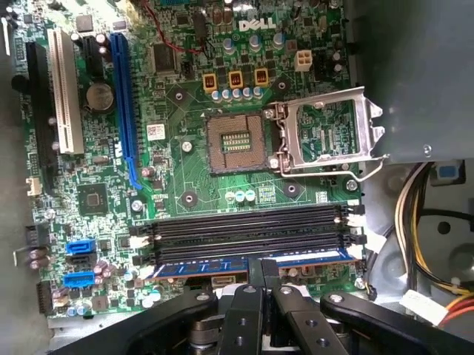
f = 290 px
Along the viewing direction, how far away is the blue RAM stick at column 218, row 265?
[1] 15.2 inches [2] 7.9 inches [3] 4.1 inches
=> 2
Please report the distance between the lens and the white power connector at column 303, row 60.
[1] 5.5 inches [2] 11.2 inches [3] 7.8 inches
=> 3
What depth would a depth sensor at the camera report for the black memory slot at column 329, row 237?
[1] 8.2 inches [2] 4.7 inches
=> 1
